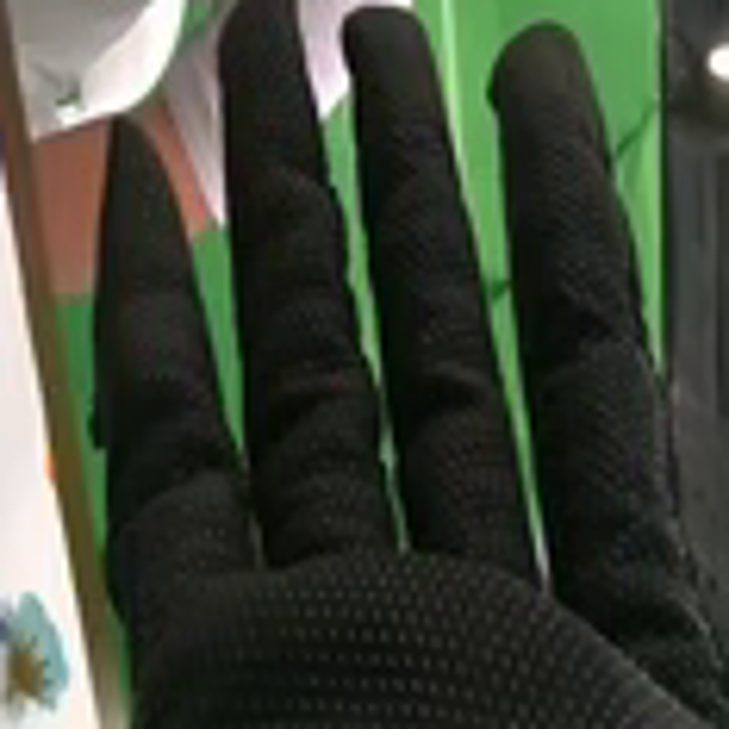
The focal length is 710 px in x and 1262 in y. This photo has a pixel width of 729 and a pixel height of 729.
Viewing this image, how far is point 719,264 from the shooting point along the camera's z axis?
1.605 m

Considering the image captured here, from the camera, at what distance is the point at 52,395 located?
1.493ft

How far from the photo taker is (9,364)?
0.391 meters

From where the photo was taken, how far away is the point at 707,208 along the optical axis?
1.615 m

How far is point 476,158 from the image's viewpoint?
1178 mm

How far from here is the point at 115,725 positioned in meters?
0.544
